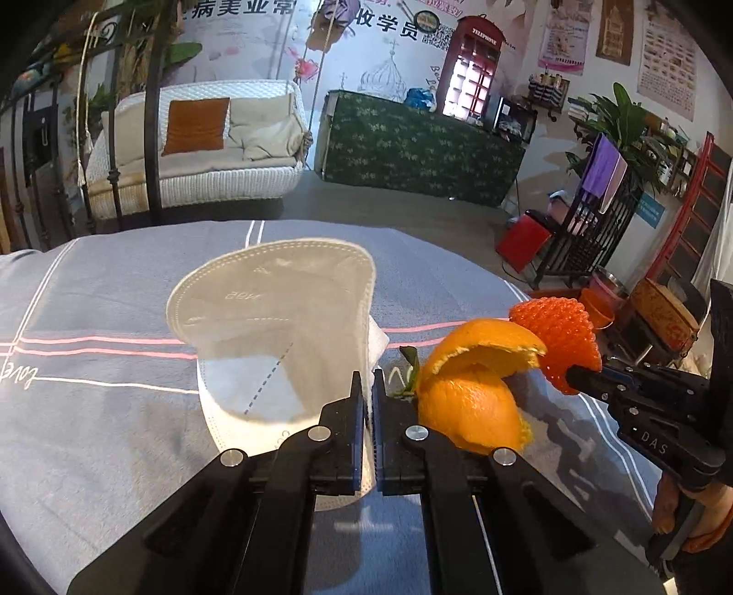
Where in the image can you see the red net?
(559,334)

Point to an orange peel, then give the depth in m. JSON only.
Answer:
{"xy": [472, 385], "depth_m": 0.155}

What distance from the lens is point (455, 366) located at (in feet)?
0.515

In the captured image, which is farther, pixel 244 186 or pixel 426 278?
pixel 244 186

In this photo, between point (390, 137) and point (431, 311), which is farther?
point (390, 137)

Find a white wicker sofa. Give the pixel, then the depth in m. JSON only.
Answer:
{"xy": [197, 156], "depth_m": 1.066}

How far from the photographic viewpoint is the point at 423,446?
72 millimetres

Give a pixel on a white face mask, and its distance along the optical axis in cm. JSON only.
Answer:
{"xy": [275, 330], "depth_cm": 15.7}

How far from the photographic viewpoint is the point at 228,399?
0.148 meters

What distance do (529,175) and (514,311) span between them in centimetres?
288.3

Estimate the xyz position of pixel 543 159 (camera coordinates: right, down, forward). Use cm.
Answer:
(169.9, -143.4, 206.2)

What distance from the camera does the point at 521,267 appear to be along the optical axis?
5.004 ft

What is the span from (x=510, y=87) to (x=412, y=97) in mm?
1206

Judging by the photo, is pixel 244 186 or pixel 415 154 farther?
pixel 415 154

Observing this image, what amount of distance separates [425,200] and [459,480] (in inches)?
91.13

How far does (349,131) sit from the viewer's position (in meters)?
1.775

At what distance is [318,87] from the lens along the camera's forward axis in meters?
1.770

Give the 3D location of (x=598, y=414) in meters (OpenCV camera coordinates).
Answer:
(0.242, 0.113, 0.205)

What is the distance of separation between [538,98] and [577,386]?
3.033m

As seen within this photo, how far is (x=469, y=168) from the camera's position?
7.252 ft

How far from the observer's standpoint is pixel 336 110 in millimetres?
1645

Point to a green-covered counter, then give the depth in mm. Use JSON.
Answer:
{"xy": [422, 147], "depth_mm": 1984}

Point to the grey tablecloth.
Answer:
[92, 412]
